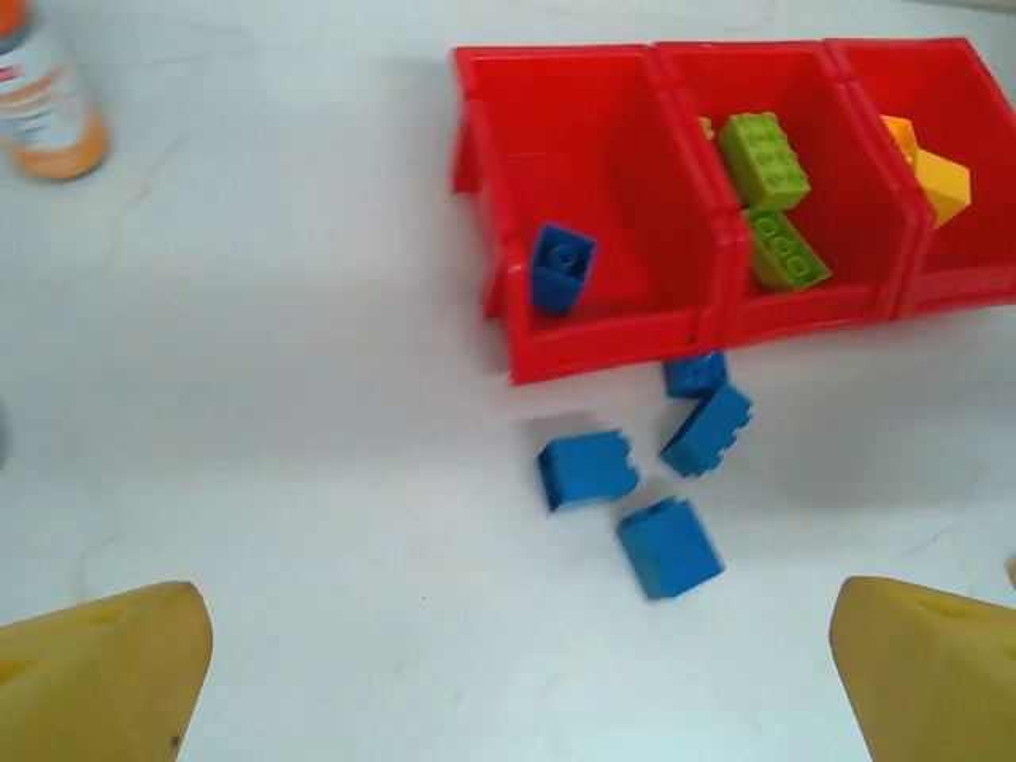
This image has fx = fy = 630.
In a left-to-right mirrored copy of this picture, which half holds the blue brick at (664,540): right or left?
[A] left [B] right
-> [A]
Someone faces the lens and wants the small orange-capped bottle at (54,134). Starting from the blue brick at (664,540), which way should they reach, their right or left?
[A] left [B] right
-> [B]
Suppose the green brick at (770,181) and the small orange-capped bottle at (54,134) swapped positions. From the camera's view, which side of the green brick at (770,181) would the small orange-capped bottle at (54,134) sit on, right or left?
[A] right [B] left
-> [A]
